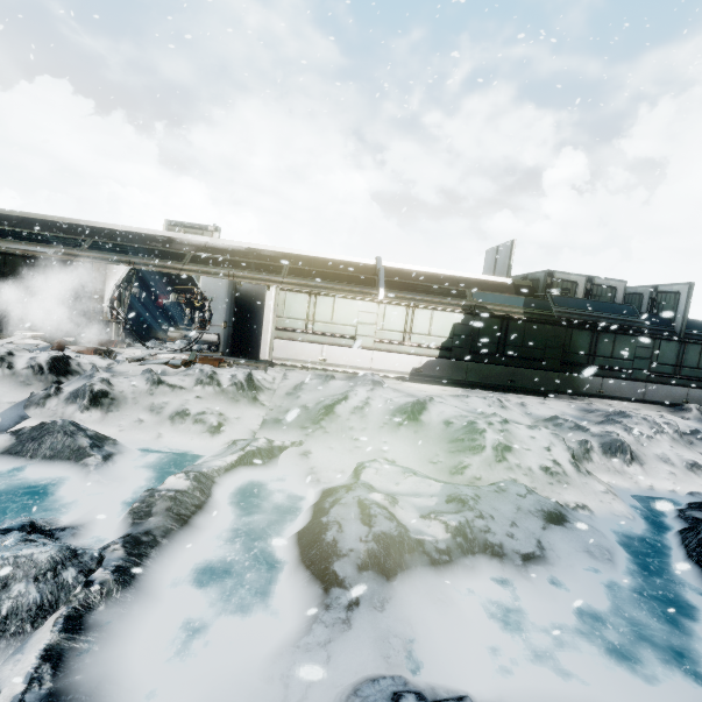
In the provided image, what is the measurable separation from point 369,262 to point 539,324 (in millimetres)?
7371

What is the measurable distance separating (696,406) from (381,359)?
12.6 metres

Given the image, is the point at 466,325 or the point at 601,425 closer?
the point at 601,425

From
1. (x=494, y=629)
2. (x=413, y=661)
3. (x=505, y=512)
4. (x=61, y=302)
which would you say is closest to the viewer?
(x=413, y=661)

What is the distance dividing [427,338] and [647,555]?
8.64 meters

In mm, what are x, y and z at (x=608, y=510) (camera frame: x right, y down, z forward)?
(5225, 3228, 7484)

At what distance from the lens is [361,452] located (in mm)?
8509

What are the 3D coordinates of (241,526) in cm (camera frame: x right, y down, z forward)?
(-172, 276, 595)

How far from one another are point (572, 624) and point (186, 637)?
460 cm

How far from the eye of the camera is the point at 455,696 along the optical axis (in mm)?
3391

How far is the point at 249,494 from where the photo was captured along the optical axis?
275 inches

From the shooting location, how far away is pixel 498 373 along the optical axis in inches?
551

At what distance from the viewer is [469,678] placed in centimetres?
382

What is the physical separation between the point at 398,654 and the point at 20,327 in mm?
15580

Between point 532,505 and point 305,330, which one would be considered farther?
point 305,330

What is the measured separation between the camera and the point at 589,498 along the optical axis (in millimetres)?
7718

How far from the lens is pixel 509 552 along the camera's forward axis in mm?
5557

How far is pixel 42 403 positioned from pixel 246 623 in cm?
755

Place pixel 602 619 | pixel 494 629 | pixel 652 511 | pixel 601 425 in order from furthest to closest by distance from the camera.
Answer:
1. pixel 601 425
2. pixel 652 511
3. pixel 602 619
4. pixel 494 629

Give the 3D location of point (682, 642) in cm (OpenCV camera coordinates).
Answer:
(425, 372, 473)

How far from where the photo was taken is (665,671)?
4201 mm

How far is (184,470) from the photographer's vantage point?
691 centimetres
